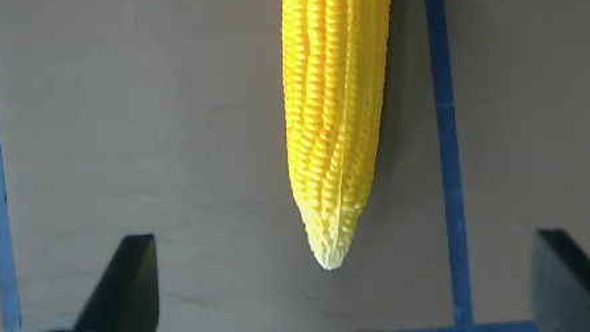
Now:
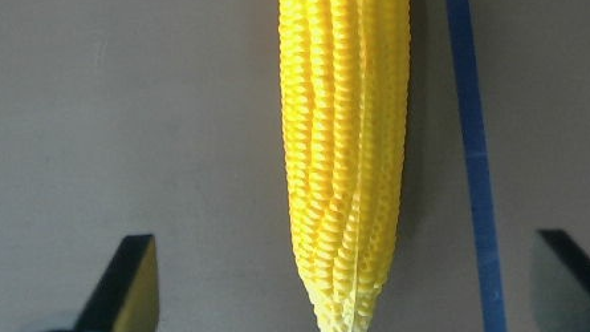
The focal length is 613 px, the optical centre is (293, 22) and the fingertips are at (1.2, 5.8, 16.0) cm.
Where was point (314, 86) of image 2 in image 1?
[309, 37]
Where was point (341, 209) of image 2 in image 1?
[329, 138]
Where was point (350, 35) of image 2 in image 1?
out of view
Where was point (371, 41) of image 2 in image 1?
[357, 0]
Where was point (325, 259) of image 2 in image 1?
[315, 180]
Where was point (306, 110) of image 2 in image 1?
[303, 57]
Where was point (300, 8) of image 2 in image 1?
out of view
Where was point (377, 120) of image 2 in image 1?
[360, 65]
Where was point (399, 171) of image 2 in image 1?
[378, 111]
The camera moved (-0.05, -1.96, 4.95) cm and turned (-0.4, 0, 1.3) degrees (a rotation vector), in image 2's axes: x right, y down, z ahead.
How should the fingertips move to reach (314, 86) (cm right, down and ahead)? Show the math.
In image 1: (309, 37)
Lens distortion: small
Without the rotation = (309, 37) rotated by (0.4, 0, -1.3) degrees = (309, 32)
Disparity in y = 32 - 86 = -54 px
Pixels from centre = 32 - 22 = 10 px
Depth = (focal length · move down - pixels from centre · move ahead) / disparity = (613 · (-1.96) - 10 · 4.95) / (-54) = (-1201.48 - 49.5) / (-54) = -1250.98 / (-54) = 23.2 cm
Right of the camera = (x - centre x) · depth / focal length = (314 - 293) · 23.2 / 613 = 0.8 cm
Down from the camera = (y - centre y) · depth / focal length = (86 - 22) · 23.2 / 613 = 2.4 cm
Offset = (right, down, depth) - fingertips = (0.8, 2.4, 23.2) - (1.2, 5.8, 16.0) = (-0.4, -3.4, 7.2) cm
Would closing now pinch that exact spot? no
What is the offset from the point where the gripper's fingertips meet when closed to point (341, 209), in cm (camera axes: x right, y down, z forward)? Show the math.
In image 1: (329, 138)
Lens distortion: small
Without the rotation = (329, 138) rotated by (0.4, 0, -1.3) degrees = (332, 133)
Disparity in y = 133 - 209 = -76 px
Pixels from centre = 133 - 22 = 111 px
Depth = (focal length · move down - pixels from centre · move ahead) / disparity = (613 · (-1.96) - 111 · 4.95) / (-76) = (-1201.48 - 549.45) / (-76) = -1750.93 / (-76) = 23.0 cm
Right of the camera = (x - centre x) · depth / focal length = (341 - 293) · 23.0 / 613 = 1.8 cm
Down from the camera = (y - centre y) · depth / focal length = (209 - 22) · 23.0 / 613 = 7.0 cm
Offset = (right, down, depth) - fingertips = (1.8, 7.0, 23.0) - (1.2, 5.8, 16.0) = (0.6, 1.2, 7.0) cm
Would closing now pinch that exact spot? no
